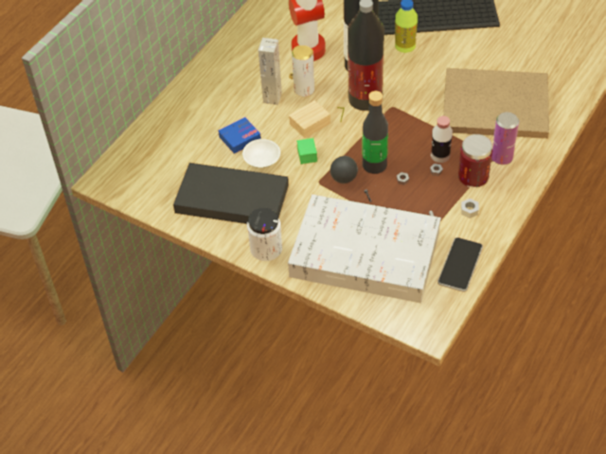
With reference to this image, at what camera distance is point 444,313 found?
2467mm

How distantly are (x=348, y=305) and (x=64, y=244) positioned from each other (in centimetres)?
148.3

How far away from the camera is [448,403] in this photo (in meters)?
3.261

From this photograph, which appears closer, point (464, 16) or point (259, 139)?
point (259, 139)

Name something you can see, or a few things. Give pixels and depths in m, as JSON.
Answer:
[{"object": "box", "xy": [494, 96], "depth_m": 2.843}]

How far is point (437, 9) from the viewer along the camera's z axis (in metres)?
3.073

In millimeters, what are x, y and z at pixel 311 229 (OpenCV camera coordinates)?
(18, 5, 2560)

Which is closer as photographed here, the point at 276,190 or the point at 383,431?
the point at 276,190

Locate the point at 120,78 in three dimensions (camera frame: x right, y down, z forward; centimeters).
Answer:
(-43.9, -35.7, 274.5)

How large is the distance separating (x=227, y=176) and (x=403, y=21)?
0.636 m

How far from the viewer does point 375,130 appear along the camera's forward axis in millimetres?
2616

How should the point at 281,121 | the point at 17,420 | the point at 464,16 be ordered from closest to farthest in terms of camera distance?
1. the point at 281,121
2. the point at 464,16
3. the point at 17,420

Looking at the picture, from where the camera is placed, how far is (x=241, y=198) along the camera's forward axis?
104.44 inches

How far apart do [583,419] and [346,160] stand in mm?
1122

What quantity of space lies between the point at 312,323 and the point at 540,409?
28.21 inches

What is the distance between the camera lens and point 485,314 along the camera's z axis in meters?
3.450

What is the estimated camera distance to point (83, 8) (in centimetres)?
250.8

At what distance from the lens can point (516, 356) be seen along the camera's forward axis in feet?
10.998
